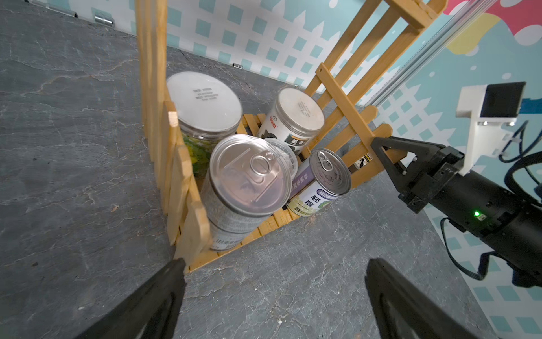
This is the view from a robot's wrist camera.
### The spot at (447, 310) and the spot at (284, 108): which of them is farther from the lens?
The spot at (447, 310).

### The spot at (292, 161) and the spot at (209, 60): which of them is farther from the lens?
The spot at (209, 60).

### The spot at (281, 60) and the spot at (336, 162): which of them is farther from the lens?
The spot at (281, 60).

### Depth to the spot at (493, 12), please.
Roughly 50.6 cm.

### how far the spot at (209, 60) from the spot at (493, 12)
Roughly 75.8 cm.

### Length of the straight line joining the spot at (292, 161) and the spot at (284, 108)?
Roughly 7.2 cm.

